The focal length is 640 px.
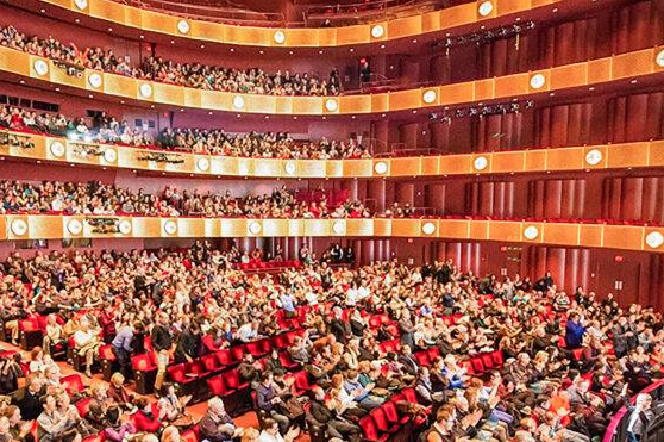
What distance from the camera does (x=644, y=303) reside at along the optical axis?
60.2 feet

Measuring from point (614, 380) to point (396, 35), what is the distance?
1553cm

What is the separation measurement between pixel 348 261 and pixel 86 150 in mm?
11246

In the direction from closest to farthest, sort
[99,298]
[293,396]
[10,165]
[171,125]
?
[293,396] < [99,298] < [10,165] < [171,125]

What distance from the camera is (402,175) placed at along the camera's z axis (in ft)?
78.2

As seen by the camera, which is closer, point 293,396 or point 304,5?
point 293,396

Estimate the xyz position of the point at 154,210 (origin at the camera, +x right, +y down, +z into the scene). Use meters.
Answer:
(-6.04, -0.32, 21.25)

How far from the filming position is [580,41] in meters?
20.7

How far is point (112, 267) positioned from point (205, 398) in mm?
10458

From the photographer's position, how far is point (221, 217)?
22750mm

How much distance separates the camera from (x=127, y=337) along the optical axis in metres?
9.39

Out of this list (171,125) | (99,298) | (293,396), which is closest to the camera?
(293,396)

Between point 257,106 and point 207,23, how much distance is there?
129 inches

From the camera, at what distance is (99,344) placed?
9741 mm

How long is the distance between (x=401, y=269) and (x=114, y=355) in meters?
14.7

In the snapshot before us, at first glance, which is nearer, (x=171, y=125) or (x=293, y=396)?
(x=293, y=396)

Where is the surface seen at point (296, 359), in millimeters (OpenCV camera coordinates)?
(-567, 2146, 9685)

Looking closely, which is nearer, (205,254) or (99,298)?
(99,298)

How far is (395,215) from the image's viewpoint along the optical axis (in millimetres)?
24089

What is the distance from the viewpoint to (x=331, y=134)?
87.8 ft

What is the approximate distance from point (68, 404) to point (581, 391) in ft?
22.6

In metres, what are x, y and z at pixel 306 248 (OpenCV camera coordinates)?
(-1.13, 1.18, 25.90)

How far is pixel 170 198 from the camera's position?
22.6 metres
